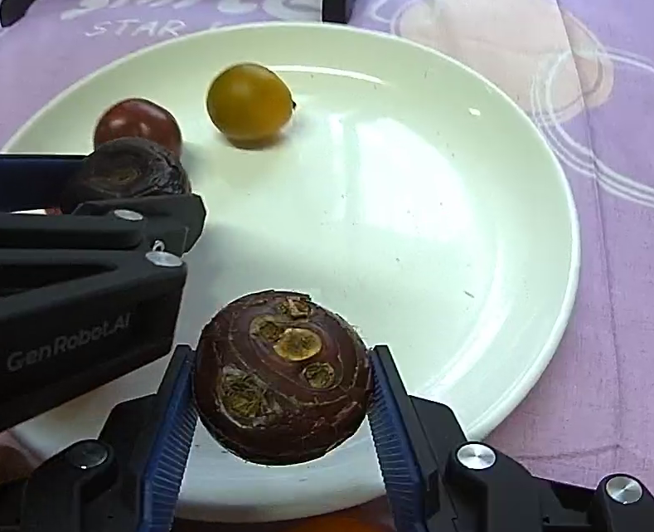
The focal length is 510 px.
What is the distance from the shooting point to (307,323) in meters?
0.11

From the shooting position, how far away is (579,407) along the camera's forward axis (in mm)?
165

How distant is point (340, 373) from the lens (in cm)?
10.9

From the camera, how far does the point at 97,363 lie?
74mm

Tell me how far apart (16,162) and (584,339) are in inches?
8.30

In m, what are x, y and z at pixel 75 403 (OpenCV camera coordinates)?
(-0.086, 0.049, 0.157)

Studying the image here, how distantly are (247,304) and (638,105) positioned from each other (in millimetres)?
275

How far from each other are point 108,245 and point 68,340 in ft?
0.11

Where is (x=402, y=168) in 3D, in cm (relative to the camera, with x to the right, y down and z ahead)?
(3.5, -4.5, 23.3)

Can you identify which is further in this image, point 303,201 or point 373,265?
point 303,201

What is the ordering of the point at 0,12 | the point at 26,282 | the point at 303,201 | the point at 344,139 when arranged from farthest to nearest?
the point at 0,12 → the point at 344,139 → the point at 303,201 → the point at 26,282

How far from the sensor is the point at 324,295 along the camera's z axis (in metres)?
0.19

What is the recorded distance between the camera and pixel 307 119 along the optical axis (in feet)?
0.83

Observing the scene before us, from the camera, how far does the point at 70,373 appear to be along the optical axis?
0.226 ft

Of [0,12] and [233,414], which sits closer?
[233,414]

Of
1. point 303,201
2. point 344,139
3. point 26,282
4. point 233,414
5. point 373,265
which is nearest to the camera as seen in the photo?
point 26,282

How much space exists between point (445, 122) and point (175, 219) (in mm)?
152

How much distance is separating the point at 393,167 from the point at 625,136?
0.14 m

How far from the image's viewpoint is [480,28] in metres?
0.31

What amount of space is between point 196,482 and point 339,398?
56 mm

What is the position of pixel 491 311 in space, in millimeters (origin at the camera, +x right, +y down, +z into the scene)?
(61, 17, 182)

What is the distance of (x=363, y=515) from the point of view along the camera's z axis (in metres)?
0.15

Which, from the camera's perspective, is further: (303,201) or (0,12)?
(0,12)
